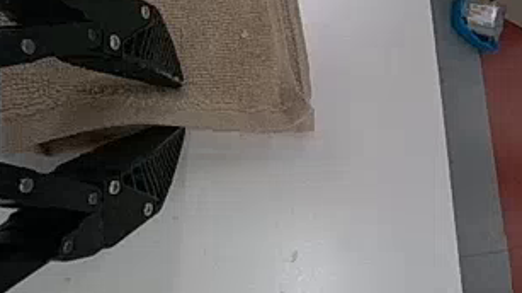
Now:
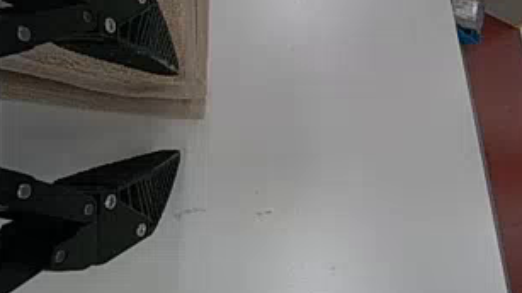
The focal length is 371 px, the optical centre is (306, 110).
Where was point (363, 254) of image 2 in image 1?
out of view
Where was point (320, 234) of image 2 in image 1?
out of view
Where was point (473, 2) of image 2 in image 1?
[492, 7]
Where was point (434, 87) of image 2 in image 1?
[400, 120]
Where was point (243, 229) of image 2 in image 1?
out of view
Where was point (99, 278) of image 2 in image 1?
out of view
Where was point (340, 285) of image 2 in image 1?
out of view
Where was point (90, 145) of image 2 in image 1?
out of view
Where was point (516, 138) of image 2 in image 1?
out of view
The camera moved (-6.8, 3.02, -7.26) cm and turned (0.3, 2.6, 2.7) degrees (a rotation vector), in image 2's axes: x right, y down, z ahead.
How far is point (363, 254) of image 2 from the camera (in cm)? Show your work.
Match in image 1: out of view, so can't triangulate
Depth ≈ 27.3 cm
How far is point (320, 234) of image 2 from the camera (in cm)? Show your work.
Match in image 1: out of view, so can't triangulate
Depth ≈ 25.6 cm
